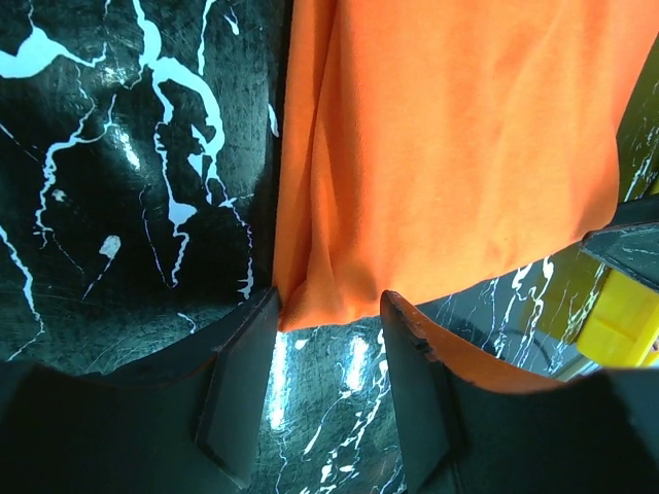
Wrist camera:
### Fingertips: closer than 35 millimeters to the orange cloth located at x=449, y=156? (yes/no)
no

